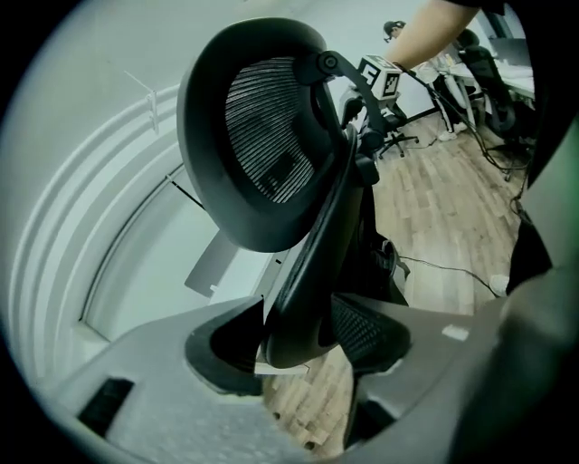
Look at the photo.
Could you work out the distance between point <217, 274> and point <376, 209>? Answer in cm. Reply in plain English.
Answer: approx 161.5 centimetres
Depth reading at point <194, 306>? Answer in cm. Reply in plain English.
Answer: That's 102.7 centimetres.
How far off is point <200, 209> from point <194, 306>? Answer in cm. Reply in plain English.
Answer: approx 94.6 centimetres
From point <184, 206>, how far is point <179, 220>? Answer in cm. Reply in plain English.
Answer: Approximately 15.0 centimetres.
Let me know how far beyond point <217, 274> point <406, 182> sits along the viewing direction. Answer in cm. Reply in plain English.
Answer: Point <406, 182> is farther by 18.0 centimetres.
